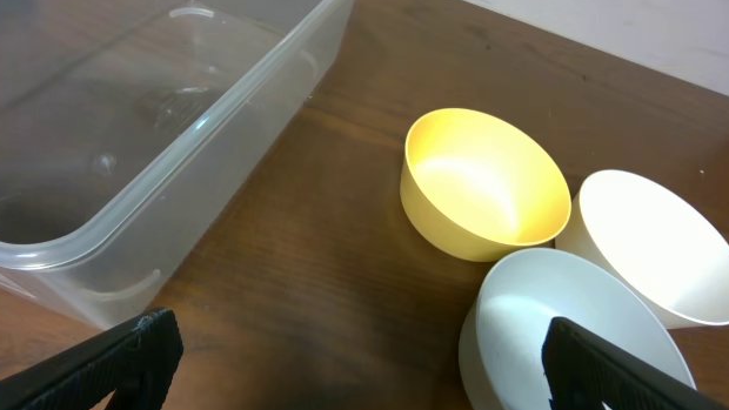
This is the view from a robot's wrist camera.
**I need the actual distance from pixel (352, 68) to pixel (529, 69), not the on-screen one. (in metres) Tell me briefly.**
Estimated: 0.235 meters.

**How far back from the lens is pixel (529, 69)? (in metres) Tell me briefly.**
About 0.466 meters from the camera.

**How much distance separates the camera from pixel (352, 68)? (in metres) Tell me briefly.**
Roughly 0.373 meters.

